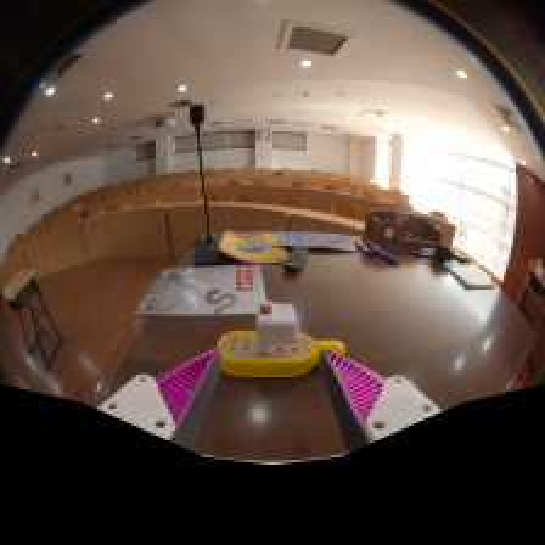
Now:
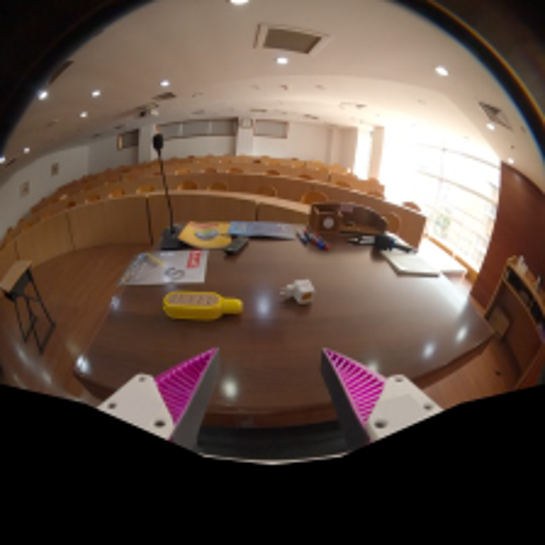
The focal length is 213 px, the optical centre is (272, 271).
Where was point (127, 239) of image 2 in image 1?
[146, 253]
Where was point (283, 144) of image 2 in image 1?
[302, 156]
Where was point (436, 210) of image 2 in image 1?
[458, 218]
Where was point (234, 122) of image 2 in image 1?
[252, 134]
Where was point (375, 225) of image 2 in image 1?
[429, 235]
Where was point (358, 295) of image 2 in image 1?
[449, 317]
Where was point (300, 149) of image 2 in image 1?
[320, 161]
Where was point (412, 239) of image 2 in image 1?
hidden
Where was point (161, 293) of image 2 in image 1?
[206, 329]
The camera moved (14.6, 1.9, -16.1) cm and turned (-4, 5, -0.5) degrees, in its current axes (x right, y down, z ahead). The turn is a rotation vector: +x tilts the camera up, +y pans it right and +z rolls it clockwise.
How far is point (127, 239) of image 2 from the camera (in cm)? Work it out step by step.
Same point in image 1: (146, 253)
Lens distortion: too large to triangulate
Estimated depth ~ 275.5 cm
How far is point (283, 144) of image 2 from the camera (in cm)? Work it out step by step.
Same point in image 1: (302, 156)
Lens distortion: too large to triangulate
Estimated depth ~ 641.4 cm
